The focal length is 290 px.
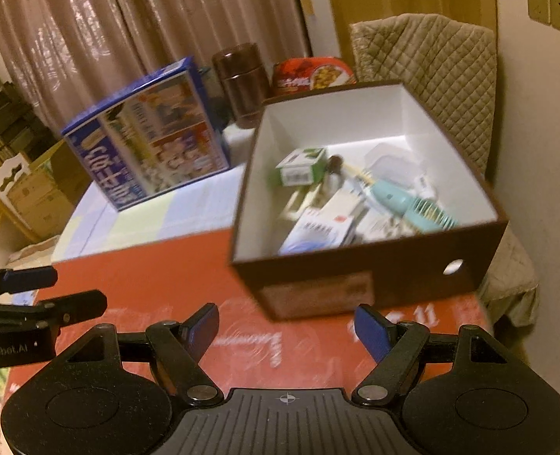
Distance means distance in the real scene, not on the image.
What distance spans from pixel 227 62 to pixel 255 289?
514 mm

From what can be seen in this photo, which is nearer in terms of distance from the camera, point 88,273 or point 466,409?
point 466,409

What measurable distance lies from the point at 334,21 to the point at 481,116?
479 millimetres

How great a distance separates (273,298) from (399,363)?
21.5cm

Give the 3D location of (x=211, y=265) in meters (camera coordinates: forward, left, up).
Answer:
(0.404, 0.097, -0.054)

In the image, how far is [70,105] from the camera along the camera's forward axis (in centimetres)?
140.6

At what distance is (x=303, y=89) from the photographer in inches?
24.13

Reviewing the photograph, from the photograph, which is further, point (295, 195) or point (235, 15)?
point (235, 15)

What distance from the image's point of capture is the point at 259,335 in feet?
1.02

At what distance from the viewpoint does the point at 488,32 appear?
490 mm

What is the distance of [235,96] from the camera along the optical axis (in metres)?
0.61

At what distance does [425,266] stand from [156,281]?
366 millimetres

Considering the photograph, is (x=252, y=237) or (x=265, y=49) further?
(x=265, y=49)

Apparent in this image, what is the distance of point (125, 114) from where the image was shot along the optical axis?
428mm

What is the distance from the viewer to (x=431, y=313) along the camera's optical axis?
27.1 cm

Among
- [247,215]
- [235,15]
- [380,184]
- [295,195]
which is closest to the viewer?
[247,215]

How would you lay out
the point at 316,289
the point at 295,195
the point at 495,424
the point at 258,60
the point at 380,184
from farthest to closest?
the point at 258,60
the point at 295,195
the point at 380,184
the point at 316,289
the point at 495,424

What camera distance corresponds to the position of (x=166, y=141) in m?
0.48

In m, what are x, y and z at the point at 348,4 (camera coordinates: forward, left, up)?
(0.538, -0.160, 0.540)

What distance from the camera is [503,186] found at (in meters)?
0.76

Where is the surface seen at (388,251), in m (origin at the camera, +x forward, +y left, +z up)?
(0.219, -0.086, -0.019)

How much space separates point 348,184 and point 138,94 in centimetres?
37.8

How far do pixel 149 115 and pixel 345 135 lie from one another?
35.0 cm
